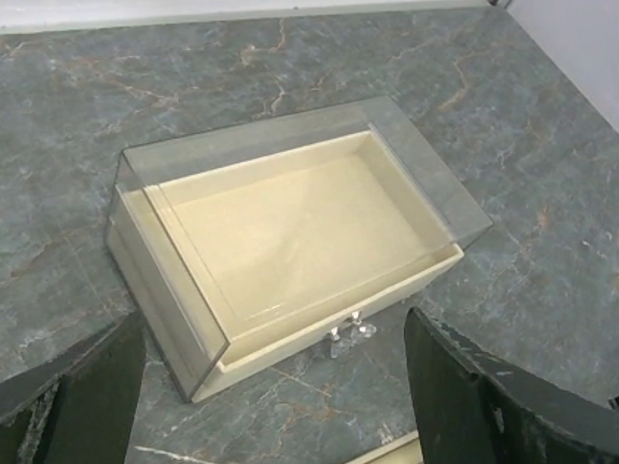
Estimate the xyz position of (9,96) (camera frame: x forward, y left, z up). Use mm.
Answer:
(455, 242, 109)

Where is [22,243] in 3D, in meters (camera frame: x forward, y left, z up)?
(0.391, 0.199, -0.008)

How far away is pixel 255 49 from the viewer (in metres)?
0.612

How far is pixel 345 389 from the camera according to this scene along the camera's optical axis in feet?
1.400

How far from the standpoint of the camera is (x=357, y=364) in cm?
44.3

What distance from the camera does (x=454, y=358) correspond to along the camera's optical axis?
0.362 ft

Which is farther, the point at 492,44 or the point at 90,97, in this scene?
the point at 492,44

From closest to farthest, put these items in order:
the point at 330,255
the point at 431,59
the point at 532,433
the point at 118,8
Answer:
the point at 532,433
the point at 330,255
the point at 118,8
the point at 431,59

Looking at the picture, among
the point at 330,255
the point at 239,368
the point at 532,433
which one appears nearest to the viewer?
the point at 532,433

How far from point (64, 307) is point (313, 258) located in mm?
177

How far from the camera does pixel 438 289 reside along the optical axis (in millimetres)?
521

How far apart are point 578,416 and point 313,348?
1.180 ft

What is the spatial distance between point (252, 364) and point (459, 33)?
0.620m

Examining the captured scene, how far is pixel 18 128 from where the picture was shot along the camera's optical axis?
0.441 meters

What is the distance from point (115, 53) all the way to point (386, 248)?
304mm

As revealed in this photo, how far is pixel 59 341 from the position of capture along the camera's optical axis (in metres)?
0.364

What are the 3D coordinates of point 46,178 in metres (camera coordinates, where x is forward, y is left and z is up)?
(0.426, 0.198, 0.040)

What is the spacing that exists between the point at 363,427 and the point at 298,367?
64 mm

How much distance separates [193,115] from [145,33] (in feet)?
0.357

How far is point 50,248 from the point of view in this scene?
15.64 inches

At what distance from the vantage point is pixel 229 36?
606mm

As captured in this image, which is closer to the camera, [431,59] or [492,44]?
[431,59]

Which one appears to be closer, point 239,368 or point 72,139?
point 239,368
